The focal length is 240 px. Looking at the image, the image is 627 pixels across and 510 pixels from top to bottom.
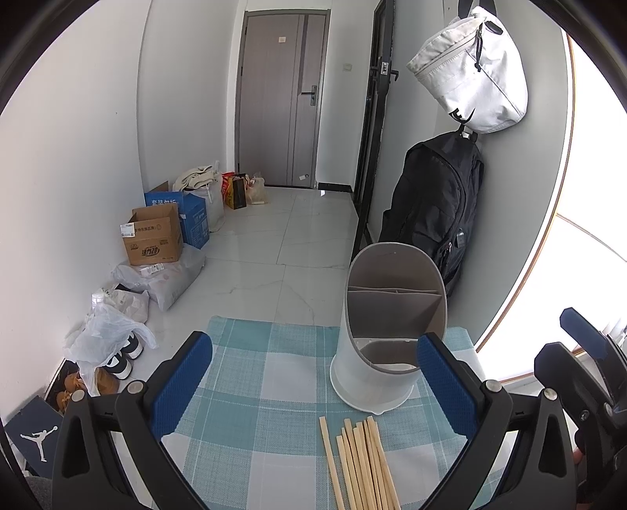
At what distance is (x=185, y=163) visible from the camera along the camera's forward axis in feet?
4.787

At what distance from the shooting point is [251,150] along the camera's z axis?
2281mm

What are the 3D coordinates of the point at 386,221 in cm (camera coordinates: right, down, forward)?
(22.5, -14.3, 71.3)

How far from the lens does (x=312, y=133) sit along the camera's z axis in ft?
7.097

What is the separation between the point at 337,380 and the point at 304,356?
0.069 m

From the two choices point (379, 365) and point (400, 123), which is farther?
point (400, 123)

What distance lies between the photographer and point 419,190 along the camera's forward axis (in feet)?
1.561

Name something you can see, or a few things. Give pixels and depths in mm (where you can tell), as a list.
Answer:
- white bag (470, 71)
- black backpack (431, 212): 434 mm
- divided holder (392, 326): 261 mm

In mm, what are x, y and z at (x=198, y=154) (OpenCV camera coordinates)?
(-918, -908, 1634)

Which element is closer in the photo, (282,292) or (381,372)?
(381,372)

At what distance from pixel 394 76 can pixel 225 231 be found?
1.356 metres

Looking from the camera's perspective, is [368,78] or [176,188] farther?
[368,78]

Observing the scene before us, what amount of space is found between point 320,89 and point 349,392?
8.152 feet

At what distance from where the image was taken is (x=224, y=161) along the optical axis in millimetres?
2203

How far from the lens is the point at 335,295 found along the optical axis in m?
1.105

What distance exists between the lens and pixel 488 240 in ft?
1.363

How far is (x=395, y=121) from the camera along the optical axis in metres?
1.025

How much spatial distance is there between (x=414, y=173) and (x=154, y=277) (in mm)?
1047
